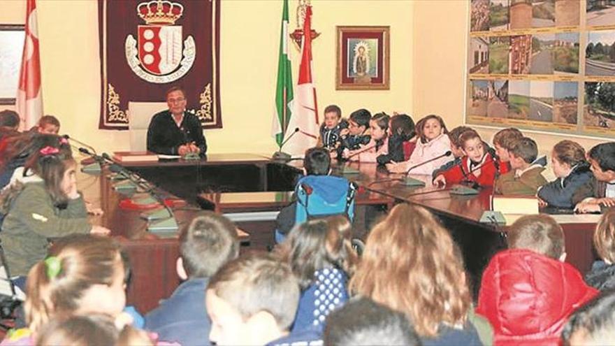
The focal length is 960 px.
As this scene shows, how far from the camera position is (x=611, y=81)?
7707 millimetres

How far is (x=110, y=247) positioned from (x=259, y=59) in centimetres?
779

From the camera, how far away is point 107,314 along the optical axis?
2.40 meters

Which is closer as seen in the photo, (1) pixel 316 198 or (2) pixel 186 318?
(2) pixel 186 318

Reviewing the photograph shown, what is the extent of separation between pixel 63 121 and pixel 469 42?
14.0 feet

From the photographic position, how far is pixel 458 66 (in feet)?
33.1

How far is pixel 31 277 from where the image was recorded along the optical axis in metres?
2.60

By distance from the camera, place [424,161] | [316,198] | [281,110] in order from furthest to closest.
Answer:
[281,110] > [424,161] > [316,198]

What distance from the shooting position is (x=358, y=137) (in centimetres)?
866

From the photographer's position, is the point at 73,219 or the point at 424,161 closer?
the point at 73,219

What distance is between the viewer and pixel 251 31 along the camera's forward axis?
33.9 feet

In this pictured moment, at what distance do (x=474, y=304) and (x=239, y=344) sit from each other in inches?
146

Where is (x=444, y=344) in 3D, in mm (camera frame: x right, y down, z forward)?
(355, 446, 2486)

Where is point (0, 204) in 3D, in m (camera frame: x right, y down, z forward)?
(-1.46, 0.15, 4.56)

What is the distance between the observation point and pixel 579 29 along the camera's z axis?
26.7 feet

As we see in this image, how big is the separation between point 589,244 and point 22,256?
2893 mm

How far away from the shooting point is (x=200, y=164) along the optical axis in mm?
8391

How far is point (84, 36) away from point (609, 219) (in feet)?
23.8

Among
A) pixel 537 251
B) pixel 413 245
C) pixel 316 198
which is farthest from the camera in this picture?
pixel 316 198

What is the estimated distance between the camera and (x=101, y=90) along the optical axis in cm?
988

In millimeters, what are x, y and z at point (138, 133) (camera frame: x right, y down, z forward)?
(-1631, -377, 9219)

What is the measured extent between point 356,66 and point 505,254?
25.1 ft

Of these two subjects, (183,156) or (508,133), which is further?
(183,156)
